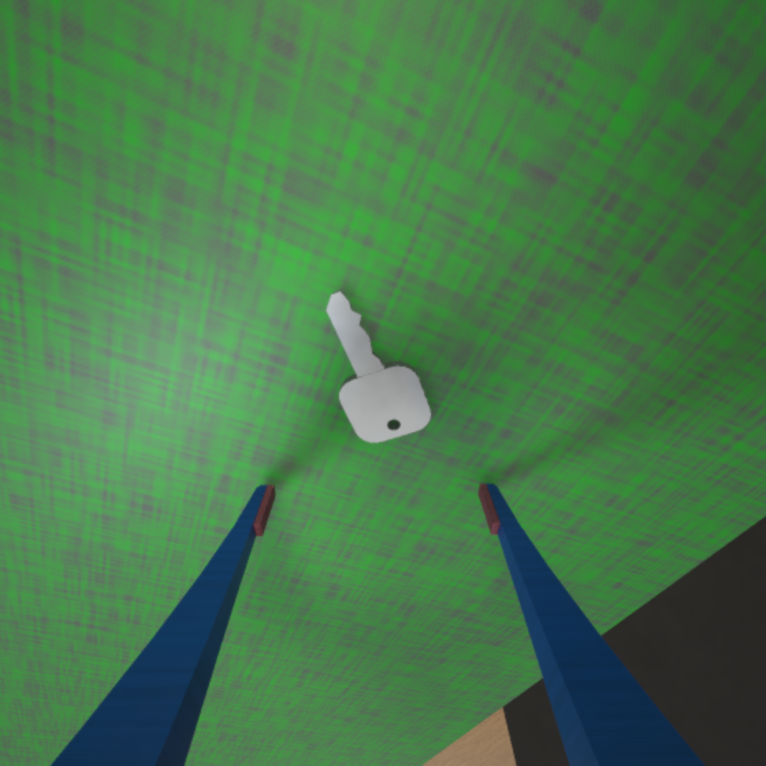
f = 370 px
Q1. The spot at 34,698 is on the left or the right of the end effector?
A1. Left.

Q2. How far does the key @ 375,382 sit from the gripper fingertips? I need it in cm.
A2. ~4.2 cm.

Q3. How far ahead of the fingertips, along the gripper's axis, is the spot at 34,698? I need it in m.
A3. ~0.006 m.

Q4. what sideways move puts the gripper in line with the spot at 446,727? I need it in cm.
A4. Right by 4.2 cm.

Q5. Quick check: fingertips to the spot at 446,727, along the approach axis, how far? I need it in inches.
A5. ~0.3 in.

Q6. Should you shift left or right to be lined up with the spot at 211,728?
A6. Left.

